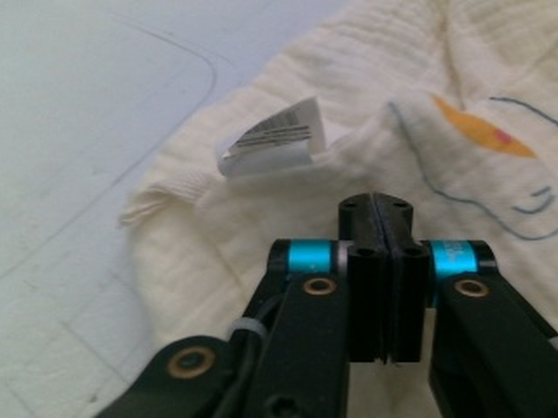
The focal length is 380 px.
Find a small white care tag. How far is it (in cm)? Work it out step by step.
Position in the image: (276, 145)
Edges: (261, 123), (283, 166)
Apparent span = sqrt((283 - 261)**2 + (166 - 123)**2) = 48 px
True span ~ 1.5 cm
Distance = focal length * true span / apparent span = 380 * 1.5 / 48 = 11.9 cm
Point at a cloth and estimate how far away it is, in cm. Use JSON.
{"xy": [485, 96], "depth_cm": 13.9}
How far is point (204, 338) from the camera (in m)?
0.062
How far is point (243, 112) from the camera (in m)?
0.163
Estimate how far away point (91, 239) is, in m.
0.136
